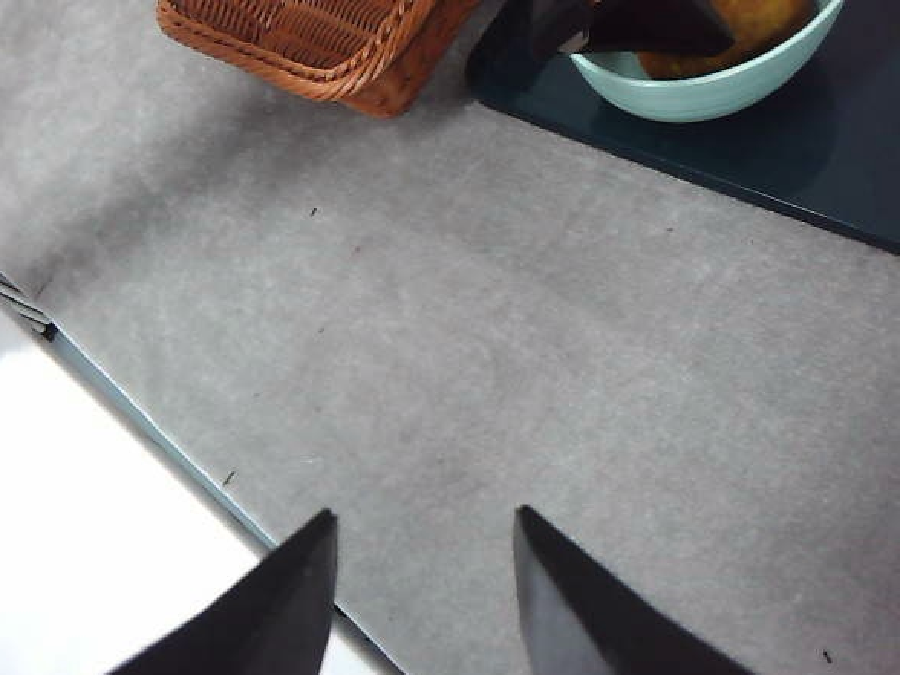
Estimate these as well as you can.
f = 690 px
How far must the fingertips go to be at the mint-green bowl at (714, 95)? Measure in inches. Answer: 9.0
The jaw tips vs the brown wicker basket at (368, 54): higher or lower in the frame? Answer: lower
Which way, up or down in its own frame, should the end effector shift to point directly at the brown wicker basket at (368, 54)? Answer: up
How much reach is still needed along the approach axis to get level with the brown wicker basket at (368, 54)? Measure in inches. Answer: 10.2
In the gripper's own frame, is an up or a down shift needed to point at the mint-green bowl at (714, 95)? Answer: up
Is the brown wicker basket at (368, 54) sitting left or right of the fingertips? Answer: left
